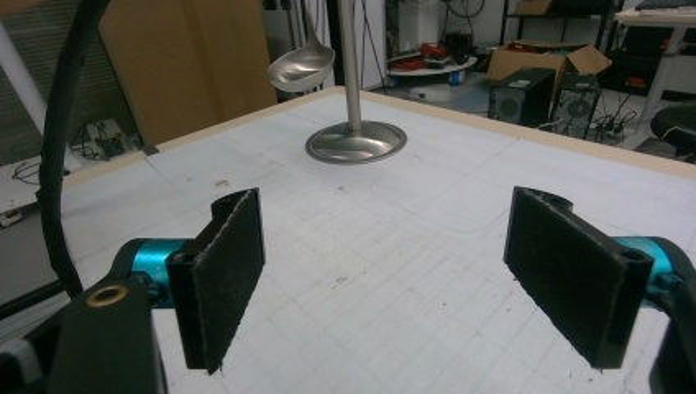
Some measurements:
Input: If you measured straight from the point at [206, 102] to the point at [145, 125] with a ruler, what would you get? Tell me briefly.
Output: I'd say 0.318 metres.
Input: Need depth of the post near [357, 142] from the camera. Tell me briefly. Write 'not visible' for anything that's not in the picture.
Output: Roughly 0.502 metres from the viewpoint.
